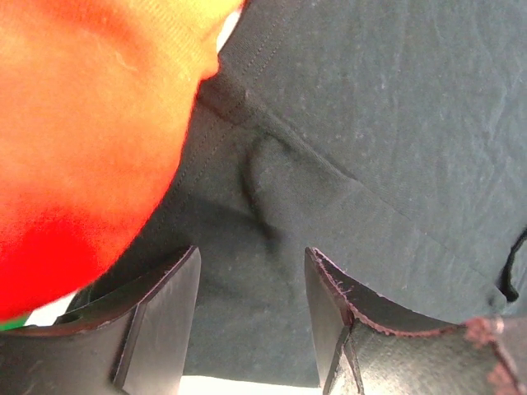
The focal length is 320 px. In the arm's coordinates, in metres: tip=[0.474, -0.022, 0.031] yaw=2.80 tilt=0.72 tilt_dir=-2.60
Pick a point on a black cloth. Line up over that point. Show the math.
Black cloth: at (357, 133)
Where the gripper would land: (236, 240)
Offset right in the picture ≈ 0.078 m
Offset up in the picture ≈ 0.049 m
Picture right, in the arm's axes = (cos(yaw), sin(yaw)) = (cos(2.80), sin(2.80)) = (-0.942, 0.335)
Picture up, in the arm's axes = (-sin(yaw), cos(yaw)) = (-0.335, -0.942)
Move = offset right · picture right + offset up · picture up = 0.078 · (-0.942, 0.335) + 0.049 · (-0.335, -0.942) = (-0.090, -0.020) m
Goal = tip + move = (0.474, -0.022) + (-0.090, -0.020) = (0.384, -0.042) m
Length of the move = √((-0.090)² + (-0.020)²) = 0.092 m
Lined up before the move (within 0.02 m)? 0.092 ≥ 0.02, so no
